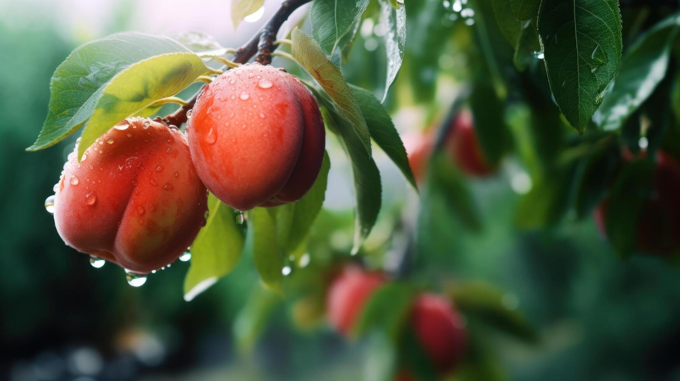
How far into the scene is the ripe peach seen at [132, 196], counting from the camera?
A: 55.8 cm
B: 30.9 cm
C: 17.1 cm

B

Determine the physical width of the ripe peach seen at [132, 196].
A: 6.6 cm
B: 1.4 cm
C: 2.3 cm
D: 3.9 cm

A

